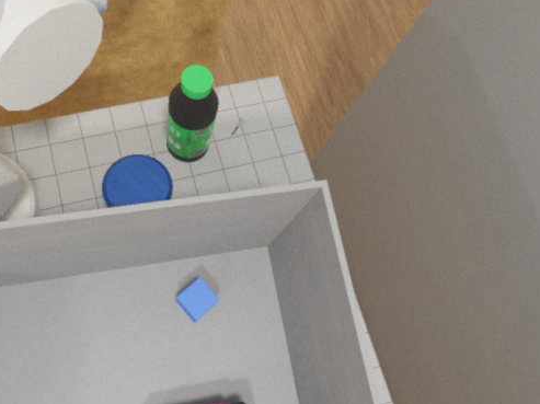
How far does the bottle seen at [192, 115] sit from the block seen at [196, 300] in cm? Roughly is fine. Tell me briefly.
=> Roughly 19 centimetres in a straight line.
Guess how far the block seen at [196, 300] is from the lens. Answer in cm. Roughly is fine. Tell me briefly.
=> 56 centimetres or so.
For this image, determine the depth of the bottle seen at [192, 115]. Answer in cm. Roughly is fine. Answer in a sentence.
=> The depth is 53 centimetres.
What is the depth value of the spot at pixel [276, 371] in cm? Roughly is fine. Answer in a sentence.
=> It's about 59 centimetres away.
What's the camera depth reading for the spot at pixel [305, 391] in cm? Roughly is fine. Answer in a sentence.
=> I'd estimate 55 centimetres.
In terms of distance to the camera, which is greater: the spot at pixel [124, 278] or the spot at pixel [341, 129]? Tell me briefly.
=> Farther: the spot at pixel [341, 129]
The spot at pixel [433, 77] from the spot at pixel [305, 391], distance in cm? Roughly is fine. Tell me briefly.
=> About 42 centimetres apart.
